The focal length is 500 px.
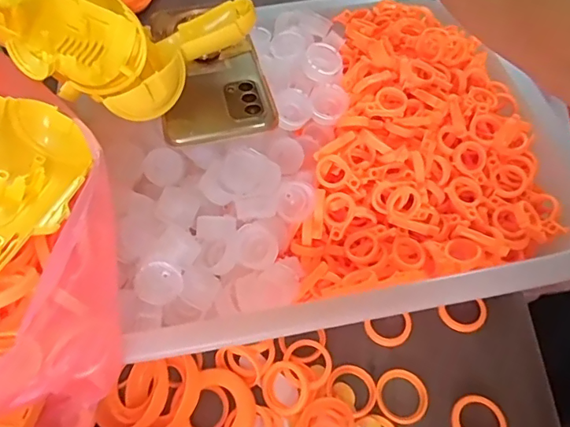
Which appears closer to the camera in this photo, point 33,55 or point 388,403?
point 33,55

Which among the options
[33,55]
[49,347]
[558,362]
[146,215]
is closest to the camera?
[49,347]

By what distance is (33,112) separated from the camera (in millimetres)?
286

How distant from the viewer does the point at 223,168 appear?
34.5 centimetres

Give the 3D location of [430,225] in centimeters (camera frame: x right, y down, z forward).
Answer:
(10.3, 0.8, 36.1)

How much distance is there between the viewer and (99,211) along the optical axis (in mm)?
271

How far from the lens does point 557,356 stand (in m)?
0.626

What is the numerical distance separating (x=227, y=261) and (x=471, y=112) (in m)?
0.213

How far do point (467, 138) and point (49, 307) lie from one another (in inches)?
11.88

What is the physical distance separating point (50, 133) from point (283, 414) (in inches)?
9.50

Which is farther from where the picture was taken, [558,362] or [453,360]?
[558,362]

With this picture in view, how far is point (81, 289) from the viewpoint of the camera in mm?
248

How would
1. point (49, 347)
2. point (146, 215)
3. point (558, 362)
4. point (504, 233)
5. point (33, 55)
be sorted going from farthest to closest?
point (558, 362), point (504, 233), point (146, 215), point (33, 55), point (49, 347)

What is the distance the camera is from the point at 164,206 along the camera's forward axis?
1.088ft

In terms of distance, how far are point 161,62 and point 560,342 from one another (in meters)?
0.578

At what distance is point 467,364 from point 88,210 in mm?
287

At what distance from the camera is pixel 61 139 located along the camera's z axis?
0.954ft

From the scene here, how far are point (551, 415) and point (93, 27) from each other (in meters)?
0.405

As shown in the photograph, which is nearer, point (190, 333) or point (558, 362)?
point (190, 333)

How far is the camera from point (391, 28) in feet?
1.369

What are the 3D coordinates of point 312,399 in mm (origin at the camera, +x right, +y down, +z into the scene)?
(18, 128, 353)

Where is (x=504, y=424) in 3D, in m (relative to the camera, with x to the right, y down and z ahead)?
(0.147, 0.141, 0.351)

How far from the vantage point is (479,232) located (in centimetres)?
35.0
